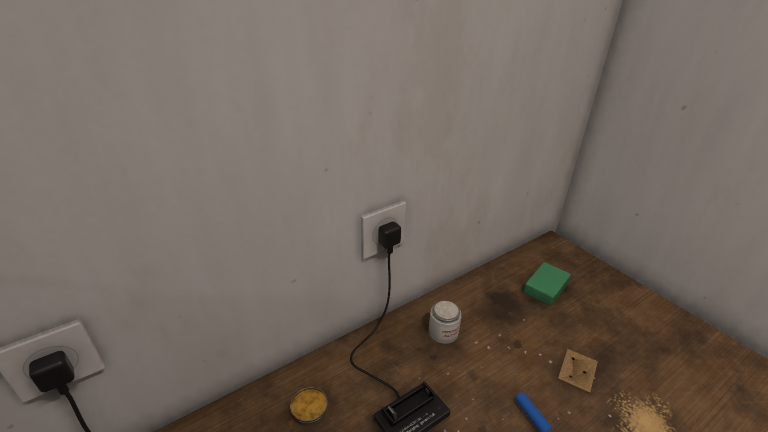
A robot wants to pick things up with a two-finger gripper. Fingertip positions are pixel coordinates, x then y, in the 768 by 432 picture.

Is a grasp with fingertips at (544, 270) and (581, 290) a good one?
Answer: No

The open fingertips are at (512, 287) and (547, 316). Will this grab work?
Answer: No

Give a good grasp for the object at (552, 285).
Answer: [[526, 278], [567, 296]]

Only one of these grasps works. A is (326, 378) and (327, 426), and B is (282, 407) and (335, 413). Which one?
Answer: B

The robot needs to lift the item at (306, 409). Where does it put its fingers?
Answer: [[284, 413], [334, 402]]

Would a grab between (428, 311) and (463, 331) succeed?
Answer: Yes

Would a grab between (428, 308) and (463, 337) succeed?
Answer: Yes

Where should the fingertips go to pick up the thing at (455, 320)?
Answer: [[423, 320], [465, 327]]

